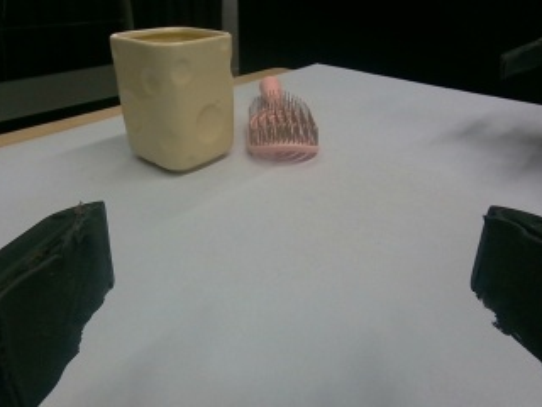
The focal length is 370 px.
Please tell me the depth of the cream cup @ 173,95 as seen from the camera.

Somewhere near 11.2 inches.

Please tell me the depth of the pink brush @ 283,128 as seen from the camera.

Somewhere near 14.0 inches.

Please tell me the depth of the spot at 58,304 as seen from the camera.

Somewhere near 2.6 inches.

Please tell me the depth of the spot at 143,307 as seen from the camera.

Somewhere near 7.8 inches.

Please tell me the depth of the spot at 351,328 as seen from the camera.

Somewhere near 7.6 inches.

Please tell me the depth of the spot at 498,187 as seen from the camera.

Somewhere near 12.8 inches.

